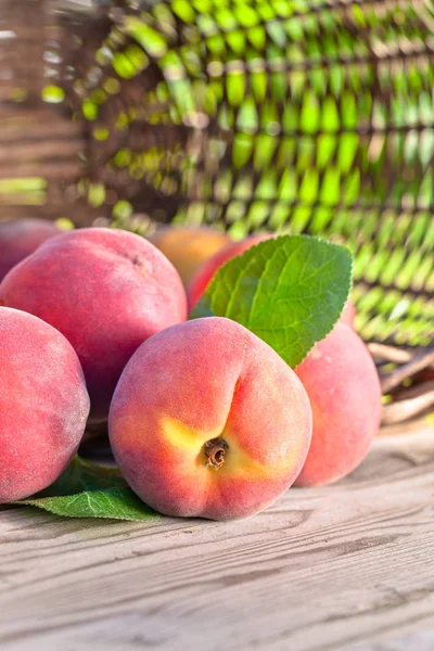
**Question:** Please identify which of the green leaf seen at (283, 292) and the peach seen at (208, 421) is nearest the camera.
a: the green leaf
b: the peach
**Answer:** b

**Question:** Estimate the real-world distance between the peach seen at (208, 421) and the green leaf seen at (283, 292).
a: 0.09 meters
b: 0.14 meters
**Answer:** a

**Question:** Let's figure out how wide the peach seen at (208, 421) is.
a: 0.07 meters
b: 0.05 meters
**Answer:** a

